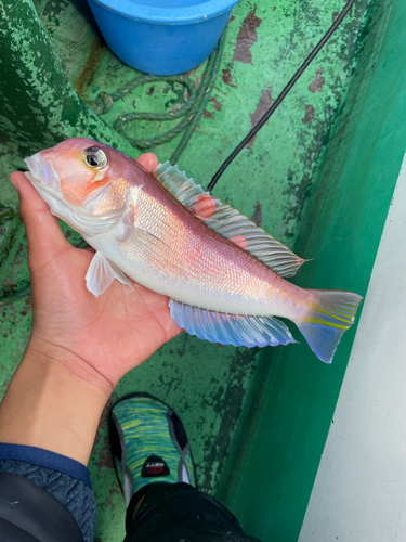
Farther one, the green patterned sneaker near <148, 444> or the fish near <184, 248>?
green patterned sneaker

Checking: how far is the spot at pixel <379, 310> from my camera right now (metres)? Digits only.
0.393

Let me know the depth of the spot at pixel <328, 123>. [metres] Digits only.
0.614

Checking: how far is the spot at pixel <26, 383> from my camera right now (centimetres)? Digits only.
37.8

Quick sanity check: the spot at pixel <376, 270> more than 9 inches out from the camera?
Yes

